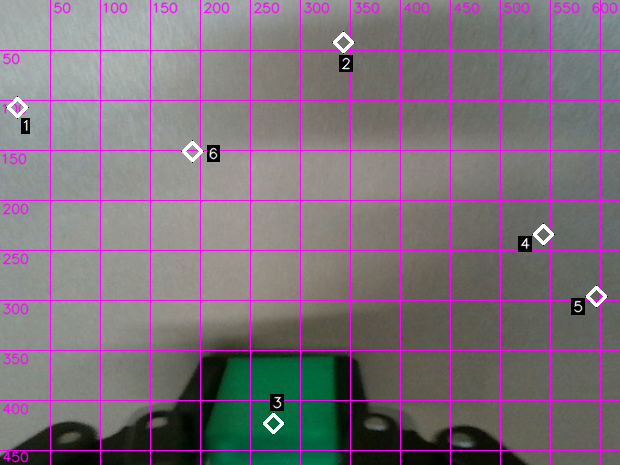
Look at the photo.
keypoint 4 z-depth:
13.7 cm
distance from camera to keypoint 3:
12.6 cm
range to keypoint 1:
13.3 cm
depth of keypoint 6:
13.5 cm
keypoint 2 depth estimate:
12.5 cm
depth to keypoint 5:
14.2 cm
